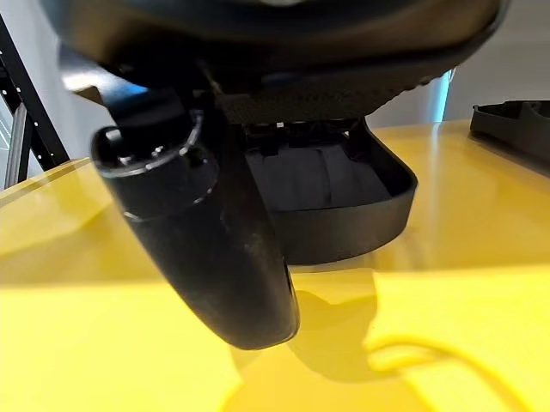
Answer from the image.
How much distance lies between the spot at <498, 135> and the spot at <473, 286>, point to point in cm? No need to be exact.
The Euclidean distance from the spot at <498, 135> to the spot at <473, 286> measures 29 centimeters.
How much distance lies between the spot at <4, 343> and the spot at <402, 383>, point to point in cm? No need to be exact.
The Euclidean distance from the spot at <4, 343> to the spot at <402, 383> measures 19 centimeters.
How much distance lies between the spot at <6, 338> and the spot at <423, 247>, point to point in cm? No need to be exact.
The Euclidean distance from the spot at <6, 338> to the spot at <423, 247> measures 24 centimeters.
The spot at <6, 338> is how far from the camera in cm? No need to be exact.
Relative to the camera, the spot at <6, 338> sits at a depth of 13 centimeters.
